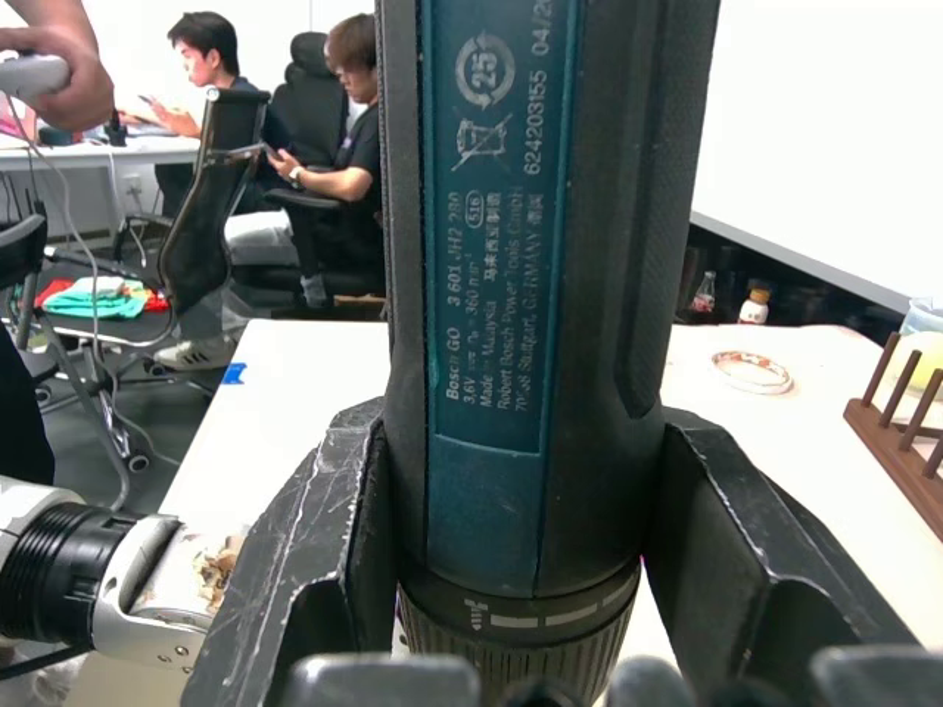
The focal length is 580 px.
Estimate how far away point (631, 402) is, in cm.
6.7
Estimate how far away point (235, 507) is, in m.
0.40
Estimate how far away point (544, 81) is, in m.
0.06
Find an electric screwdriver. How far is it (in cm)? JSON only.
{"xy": [548, 165], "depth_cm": 5.8}
